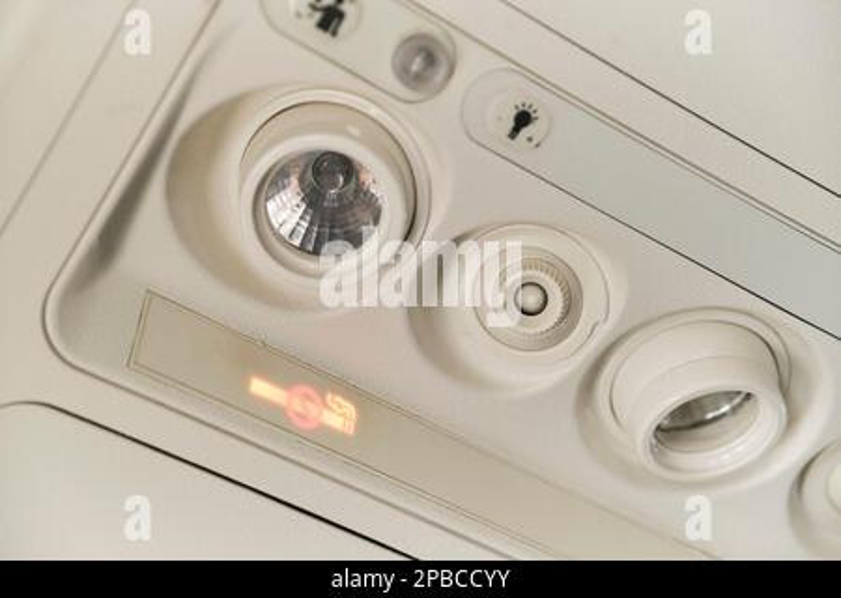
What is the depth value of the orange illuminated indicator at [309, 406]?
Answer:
471 mm
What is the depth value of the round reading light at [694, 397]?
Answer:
469 mm
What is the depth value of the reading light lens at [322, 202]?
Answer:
466 mm
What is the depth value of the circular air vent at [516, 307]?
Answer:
475 mm
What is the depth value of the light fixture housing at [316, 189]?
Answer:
465 mm
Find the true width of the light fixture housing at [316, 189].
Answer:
50 mm
